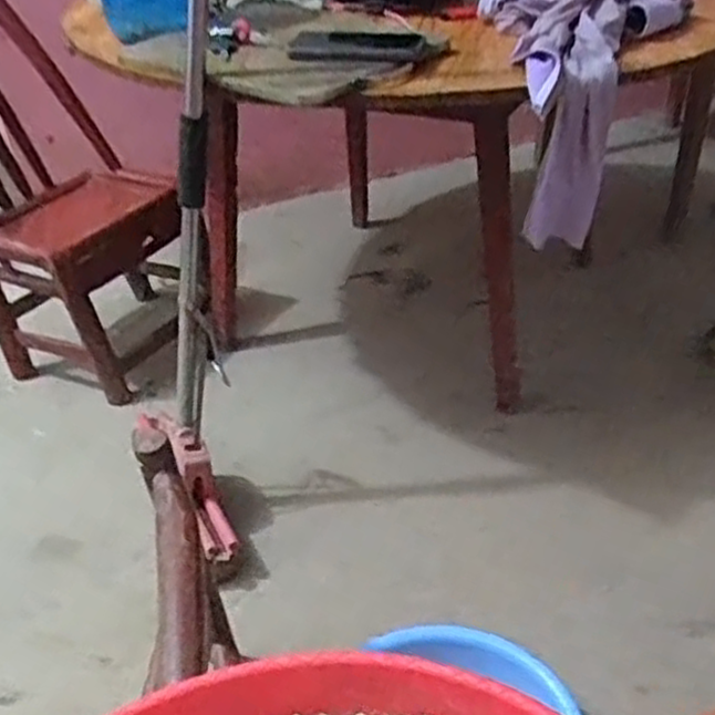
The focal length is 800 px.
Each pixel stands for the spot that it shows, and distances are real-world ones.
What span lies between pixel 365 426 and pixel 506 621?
20.96 inches

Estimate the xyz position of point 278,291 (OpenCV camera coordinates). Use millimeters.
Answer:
(-188, -155, 2093)

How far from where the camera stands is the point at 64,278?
1.46m

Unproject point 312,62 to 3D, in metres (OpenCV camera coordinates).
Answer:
(-0.047, -0.351, 1.047)

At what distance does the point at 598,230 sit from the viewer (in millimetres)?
1409

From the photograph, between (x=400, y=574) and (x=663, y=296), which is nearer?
(x=400, y=574)

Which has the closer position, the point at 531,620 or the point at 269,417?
the point at 531,620

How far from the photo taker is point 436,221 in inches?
77.85

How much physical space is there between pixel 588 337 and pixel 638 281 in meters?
0.14

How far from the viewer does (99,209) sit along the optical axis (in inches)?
65.11

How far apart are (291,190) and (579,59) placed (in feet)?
4.23

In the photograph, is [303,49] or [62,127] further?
[62,127]

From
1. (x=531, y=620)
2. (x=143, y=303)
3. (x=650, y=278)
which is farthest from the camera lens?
(x=143, y=303)

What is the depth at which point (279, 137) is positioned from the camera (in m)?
2.09

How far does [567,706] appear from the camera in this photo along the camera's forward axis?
88.9 centimetres

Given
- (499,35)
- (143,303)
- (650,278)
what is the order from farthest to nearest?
1. (143,303)
2. (650,278)
3. (499,35)

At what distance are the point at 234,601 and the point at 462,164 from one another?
1472 millimetres

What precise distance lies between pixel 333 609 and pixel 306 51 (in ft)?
2.34

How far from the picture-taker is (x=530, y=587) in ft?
3.48

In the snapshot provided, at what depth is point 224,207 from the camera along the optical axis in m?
1.52

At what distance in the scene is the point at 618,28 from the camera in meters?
1.04

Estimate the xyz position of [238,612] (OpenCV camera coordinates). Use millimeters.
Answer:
(-156, 342, 1064)

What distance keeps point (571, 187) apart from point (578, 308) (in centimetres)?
50.5
